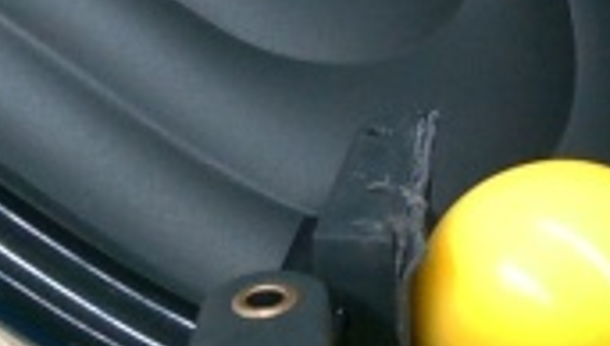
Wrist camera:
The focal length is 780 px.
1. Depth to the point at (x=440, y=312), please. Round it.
approximately 3 in
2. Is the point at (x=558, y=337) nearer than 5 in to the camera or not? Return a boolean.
true
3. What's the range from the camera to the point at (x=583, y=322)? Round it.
approximately 3 in
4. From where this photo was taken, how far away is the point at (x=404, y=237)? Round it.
approximately 3 in
